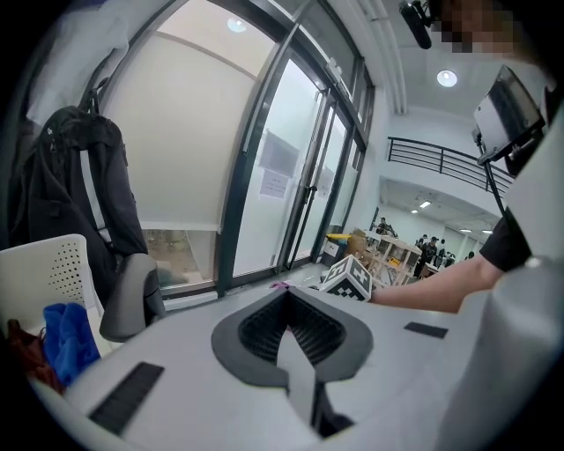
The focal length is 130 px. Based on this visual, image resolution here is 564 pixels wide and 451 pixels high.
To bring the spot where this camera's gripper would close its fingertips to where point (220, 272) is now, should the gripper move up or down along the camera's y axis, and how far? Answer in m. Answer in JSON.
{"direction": "down", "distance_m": 0.385}

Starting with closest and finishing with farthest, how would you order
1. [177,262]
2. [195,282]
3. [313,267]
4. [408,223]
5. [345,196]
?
[177,262]
[195,282]
[313,267]
[345,196]
[408,223]

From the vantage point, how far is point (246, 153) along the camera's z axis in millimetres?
839

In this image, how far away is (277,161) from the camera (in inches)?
44.27

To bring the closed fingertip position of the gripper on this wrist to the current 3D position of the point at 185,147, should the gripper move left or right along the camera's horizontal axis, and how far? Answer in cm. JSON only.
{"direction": "left", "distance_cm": 60.5}

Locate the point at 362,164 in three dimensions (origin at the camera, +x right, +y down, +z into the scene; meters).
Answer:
(1.728, -1.288, 2.562)

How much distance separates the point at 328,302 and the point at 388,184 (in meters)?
5.02

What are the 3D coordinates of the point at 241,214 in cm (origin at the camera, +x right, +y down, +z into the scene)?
(-33.9, -6.3, 102.9)

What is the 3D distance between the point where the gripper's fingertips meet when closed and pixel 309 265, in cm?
222.8

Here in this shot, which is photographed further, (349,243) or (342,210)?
(342,210)

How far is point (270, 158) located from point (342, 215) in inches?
85.74

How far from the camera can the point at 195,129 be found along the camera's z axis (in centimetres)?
62.3

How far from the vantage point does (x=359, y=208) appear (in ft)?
8.87

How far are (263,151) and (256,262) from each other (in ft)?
3.57

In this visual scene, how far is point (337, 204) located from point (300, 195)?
46.77 inches

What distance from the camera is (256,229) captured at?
4.064 feet

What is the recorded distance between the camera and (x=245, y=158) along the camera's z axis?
0.88 meters

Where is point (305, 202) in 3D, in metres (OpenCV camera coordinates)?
(0.246, -0.238, 1.540)

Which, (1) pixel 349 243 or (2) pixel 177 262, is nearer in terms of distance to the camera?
(2) pixel 177 262

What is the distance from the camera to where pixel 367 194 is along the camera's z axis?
8.483ft

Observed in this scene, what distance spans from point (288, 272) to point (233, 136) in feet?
5.65

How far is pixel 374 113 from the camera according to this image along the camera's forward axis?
89.46 inches

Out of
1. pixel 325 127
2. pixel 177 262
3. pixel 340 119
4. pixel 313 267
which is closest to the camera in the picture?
pixel 177 262

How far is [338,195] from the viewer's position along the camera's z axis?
225.7cm

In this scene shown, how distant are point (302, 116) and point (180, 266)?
5.798 feet

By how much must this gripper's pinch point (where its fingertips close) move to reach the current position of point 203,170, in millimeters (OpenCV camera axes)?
(-542, -395, 653)

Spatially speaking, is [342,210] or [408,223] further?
[408,223]
